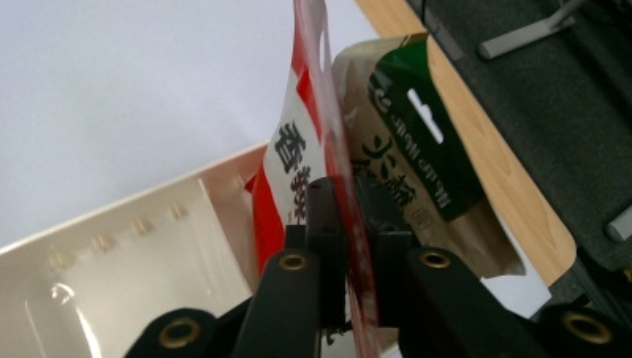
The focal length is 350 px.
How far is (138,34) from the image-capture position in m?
0.293

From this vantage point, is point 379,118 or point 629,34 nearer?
point 379,118

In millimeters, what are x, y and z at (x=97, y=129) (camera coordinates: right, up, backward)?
(-168, 38, -263)

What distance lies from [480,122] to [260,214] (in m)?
0.271

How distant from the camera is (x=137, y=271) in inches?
9.35

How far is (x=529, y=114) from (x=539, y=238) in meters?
1.127

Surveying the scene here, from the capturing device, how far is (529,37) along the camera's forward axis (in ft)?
4.387

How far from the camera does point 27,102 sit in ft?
0.843

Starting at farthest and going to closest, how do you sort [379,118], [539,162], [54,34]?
1. [539,162]
2. [54,34]
3. [379,118]

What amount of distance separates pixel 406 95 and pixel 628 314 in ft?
5.009

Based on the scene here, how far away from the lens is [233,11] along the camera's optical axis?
0.322 m

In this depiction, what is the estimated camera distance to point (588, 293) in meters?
1.137

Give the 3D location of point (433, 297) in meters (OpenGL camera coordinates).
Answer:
(0.021, -0.021, -0.060)

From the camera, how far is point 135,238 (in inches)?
9.47

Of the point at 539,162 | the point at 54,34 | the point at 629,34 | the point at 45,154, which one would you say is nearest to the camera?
the point at 45,154

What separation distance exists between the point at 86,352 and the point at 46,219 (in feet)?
0.311

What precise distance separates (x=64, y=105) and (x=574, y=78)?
1.687 meters

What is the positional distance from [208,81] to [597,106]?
63.64 inches

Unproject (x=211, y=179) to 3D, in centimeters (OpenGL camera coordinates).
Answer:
(-7.1, -0.1, -23.4)

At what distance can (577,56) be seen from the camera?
4.627ft

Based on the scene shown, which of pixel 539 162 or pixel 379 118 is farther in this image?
pixel 539 162

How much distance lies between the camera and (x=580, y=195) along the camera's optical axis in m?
1.220

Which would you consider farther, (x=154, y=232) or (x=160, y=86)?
(x=160, y=86)
